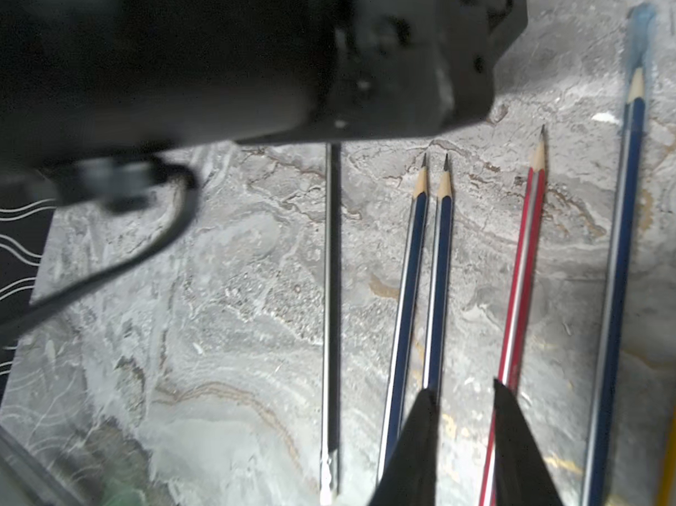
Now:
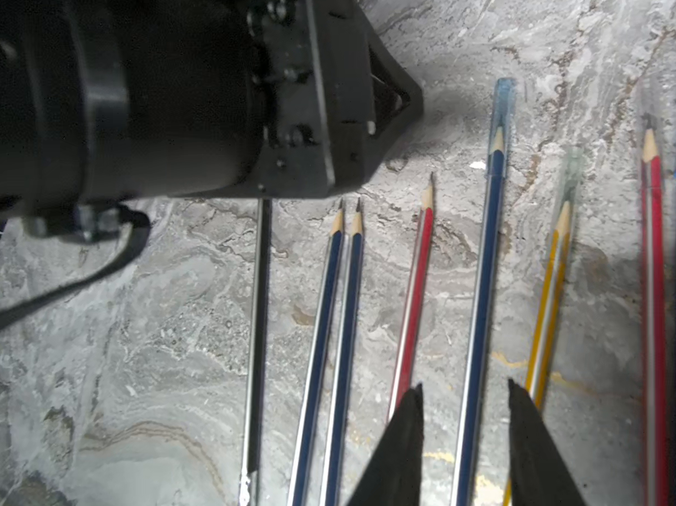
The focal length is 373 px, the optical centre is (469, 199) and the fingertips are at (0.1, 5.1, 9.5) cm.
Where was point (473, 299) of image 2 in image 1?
[603, 284]
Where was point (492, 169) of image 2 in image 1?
[630, 122]
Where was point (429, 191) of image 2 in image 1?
[539, 148]
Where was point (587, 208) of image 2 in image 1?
out of view
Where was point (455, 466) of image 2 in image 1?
[584, 479]
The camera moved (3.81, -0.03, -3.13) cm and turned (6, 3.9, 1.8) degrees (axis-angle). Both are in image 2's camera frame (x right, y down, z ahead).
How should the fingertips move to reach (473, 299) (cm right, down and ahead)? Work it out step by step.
In image 1: (603, 284)
Lens distortion: small
Corrected for the turn = (603, 284) rotated by (-6, -3.9, -1.8) degrees = (582, 320)
Disparity in x = 582 - 473 = 109 px
Pixels from centre = 582 - 469 = 113 px
Depth = (focal length * move right - pixels from centre * move ahead) / disparity = (373 * 3.81 - 113 * (-3.13)) / 109 = (1421.13 - (-353.69)) / 109 = 1774.82 / 109 = 16.3 cm
Right of the camera ~ 0.2 cm
Down from the camera ~ 4.0 cm
Offset = (right, down, depth) - fingertips = (0.2, 4.0, 16.3) - (0.1, 5.1, 9.5) = (0.1, -1.1, 6.8) cm
Between the fingers? no
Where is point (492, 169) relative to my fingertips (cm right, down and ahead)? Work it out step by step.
In image 1: (630, 122)
Lens distortion: small
Corrected for the turn = (630, 122) rotated by (-6, -3.9, -1.8) degrees = (597, 159)
Disparity in x = 597 - 492 = 105 px
Pixels from centre = 597 - 469 = 128 px
Depth = (focal length * move right - pixels from centre * move ahead) / disparity = (373 * 3.81 - 128 * (-3.13)) / 105 = (1421.13 - (-400.64)) / 105 = 1821.77 / 105 = 17.4 cm
Right of the camera = (x - centre x) * depth / focal length = (492 - 469) * 17.4 / 373 = 1.1 cm
Down from the camera = (y - centre y) * depth / focal length = (169 - 199) * 17.4 / 373 = -1.4 cm
Offset = (right, down, depth) - fingertips = (1.1, -1.4, 17.4) - (0.1, 5.1, 9.5) = (1.0, -6.5, 7.9) cm
Between the fingers? no
